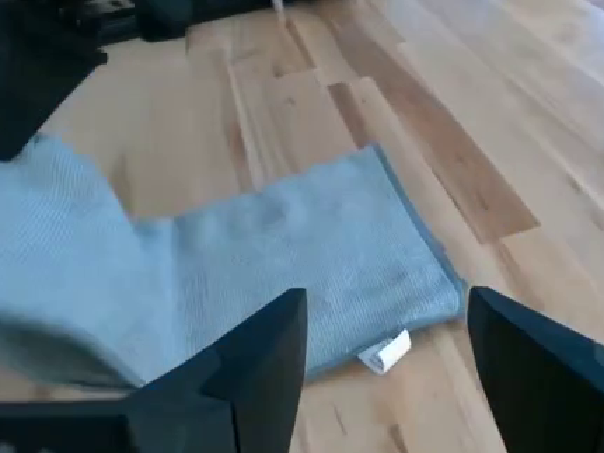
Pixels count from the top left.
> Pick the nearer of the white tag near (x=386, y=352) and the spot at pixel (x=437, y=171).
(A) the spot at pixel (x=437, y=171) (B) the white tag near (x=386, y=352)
B
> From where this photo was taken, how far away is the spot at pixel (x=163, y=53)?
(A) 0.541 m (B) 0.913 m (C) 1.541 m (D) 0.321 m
A
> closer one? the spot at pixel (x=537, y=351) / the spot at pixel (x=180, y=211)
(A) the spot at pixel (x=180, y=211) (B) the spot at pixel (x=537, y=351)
B
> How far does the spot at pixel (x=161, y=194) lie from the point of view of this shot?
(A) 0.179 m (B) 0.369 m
B
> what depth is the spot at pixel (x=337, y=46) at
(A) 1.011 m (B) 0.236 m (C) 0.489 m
C
